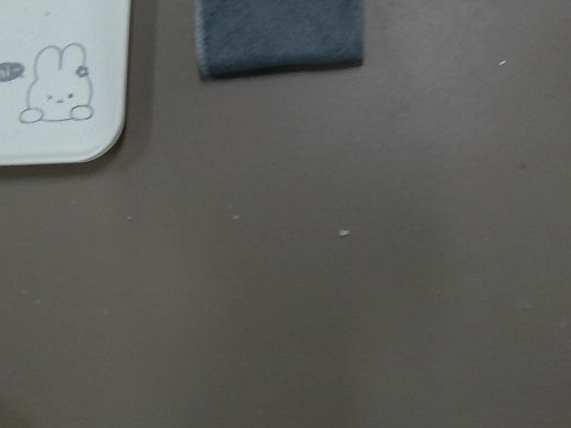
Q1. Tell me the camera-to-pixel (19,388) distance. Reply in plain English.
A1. The depth is 38.0 cm.

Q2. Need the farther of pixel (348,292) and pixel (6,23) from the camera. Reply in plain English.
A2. That's pixel (6,23).

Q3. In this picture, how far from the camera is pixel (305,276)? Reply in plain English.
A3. 36.3 cm from the camera.

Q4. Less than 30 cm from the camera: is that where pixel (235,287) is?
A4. No

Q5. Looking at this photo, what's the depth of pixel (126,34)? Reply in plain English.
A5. The camera is 40.9 cm from pixel (126,34).

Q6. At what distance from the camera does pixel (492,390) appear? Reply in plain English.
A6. 33.3 cm, roughly.

